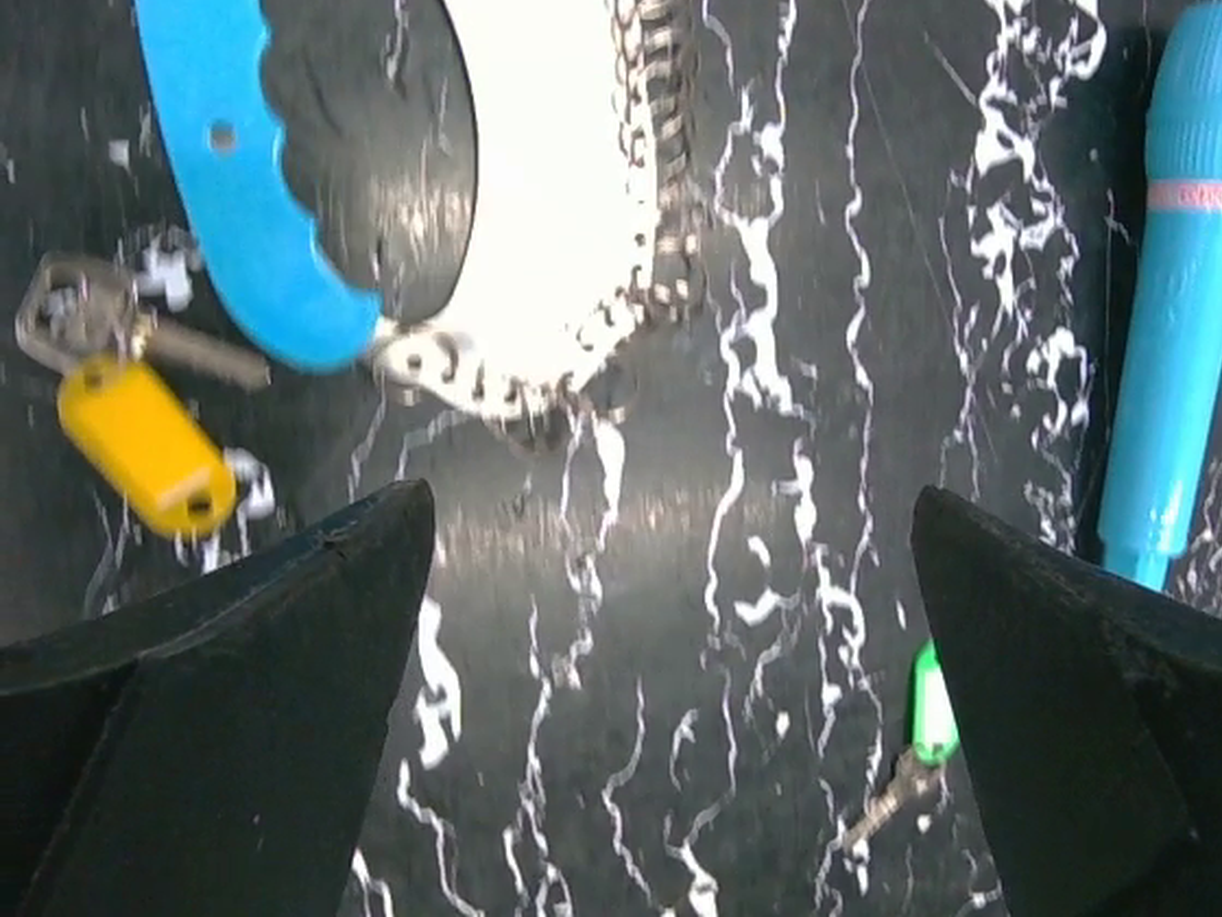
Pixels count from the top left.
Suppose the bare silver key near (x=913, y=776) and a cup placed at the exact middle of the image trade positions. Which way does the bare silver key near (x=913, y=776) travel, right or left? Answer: left
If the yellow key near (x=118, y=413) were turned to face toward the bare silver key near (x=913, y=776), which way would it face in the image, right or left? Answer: right
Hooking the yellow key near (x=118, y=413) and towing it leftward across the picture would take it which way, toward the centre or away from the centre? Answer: away from the centre
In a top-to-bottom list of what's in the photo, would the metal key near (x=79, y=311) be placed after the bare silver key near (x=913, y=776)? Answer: no
